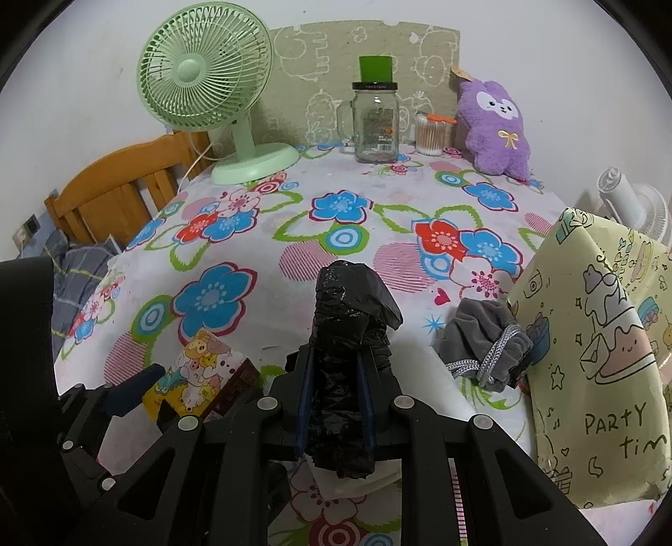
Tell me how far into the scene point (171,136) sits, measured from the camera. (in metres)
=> 0.442 metres.
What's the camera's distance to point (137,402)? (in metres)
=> 0.118 metres.
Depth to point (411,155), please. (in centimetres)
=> 41.8 centimetres.
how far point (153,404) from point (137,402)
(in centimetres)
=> 1.6 centimetres.
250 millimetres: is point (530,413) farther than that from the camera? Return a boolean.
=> False
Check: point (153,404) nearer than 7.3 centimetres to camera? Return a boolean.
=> False
